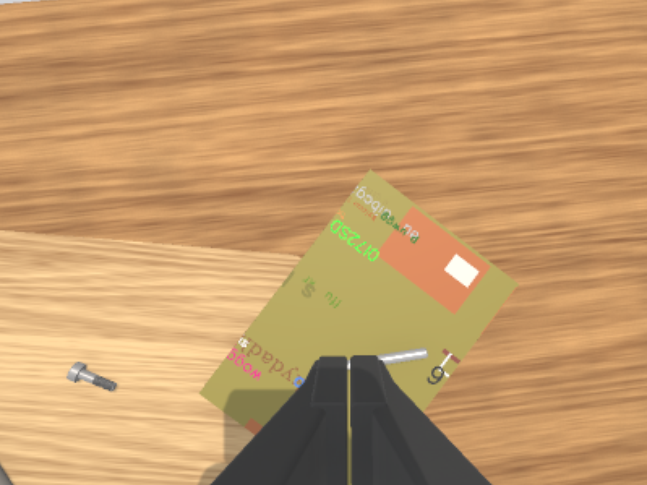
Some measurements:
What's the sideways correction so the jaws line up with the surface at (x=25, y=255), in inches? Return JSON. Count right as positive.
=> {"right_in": -8.1}
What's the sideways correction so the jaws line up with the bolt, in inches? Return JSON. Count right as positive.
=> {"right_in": -6.3}
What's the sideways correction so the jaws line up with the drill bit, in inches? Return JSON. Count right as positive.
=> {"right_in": 1.3}
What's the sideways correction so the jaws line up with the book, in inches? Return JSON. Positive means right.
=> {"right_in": 0.4}
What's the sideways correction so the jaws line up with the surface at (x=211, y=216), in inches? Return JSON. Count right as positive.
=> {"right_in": -3.5}
